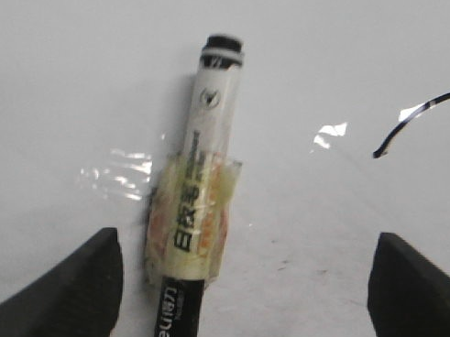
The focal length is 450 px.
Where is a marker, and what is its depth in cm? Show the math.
Location: (192, 250)
Opposite edges: (174, 201), (220, 207)
Size in pixels = sqrt((220 - 174)^2 + (207 - 201)^2) = 46 px
Real size: about 1.6 cm
Depth = focal length * real size / size in pixels = 450 * 1.6 / 46 = 15.7 cm
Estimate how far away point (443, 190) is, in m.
0.230
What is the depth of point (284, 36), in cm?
19.9
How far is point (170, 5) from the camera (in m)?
0.180
